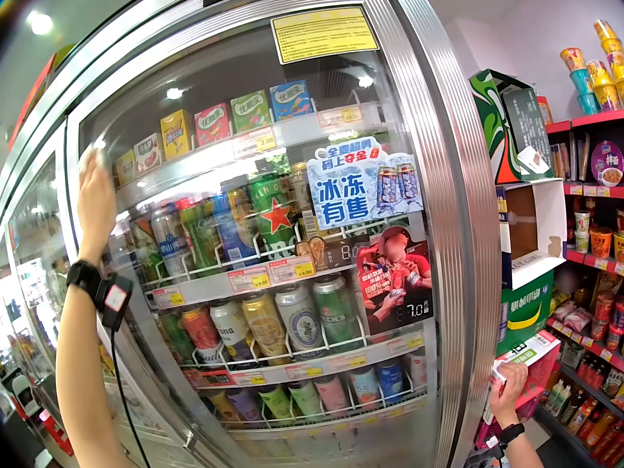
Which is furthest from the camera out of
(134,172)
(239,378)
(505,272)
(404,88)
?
(239,378)

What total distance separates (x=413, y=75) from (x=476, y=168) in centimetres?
14.7

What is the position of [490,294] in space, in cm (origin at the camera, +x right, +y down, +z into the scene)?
(26.6, 9.0, 28.9)

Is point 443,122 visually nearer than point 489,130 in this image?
Yes

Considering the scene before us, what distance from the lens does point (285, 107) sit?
0.379 m

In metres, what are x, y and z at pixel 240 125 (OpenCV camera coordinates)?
(-0.125, -0.185, 0.381)

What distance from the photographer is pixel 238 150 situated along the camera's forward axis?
14.23 inches

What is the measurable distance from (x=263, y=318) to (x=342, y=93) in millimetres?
2116

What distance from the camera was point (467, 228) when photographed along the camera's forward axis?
277 mm

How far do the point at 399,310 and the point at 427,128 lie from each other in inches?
9.37

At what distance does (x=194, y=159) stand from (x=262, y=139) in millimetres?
129

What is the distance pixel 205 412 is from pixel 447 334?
53.4cm

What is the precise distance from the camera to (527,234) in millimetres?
412

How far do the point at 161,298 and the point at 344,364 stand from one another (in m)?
0.377

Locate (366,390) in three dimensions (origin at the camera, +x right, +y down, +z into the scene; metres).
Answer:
(0.117, 0.352, 0.463)

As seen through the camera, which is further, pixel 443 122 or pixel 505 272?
pixel 505 272

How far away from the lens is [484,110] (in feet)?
1.024

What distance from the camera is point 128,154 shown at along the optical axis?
0.381 m

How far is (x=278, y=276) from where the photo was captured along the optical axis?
15.30 inches

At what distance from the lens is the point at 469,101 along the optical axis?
24.4 centimetres

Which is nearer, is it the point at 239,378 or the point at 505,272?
the point at 505,272

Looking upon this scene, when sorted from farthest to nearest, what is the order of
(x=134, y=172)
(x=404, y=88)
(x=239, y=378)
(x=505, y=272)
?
(x=239, y=378)
(x=134, y=172)
(x=505, y=272)
(x=404, y=88)

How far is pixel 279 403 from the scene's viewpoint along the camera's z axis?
47.9cm
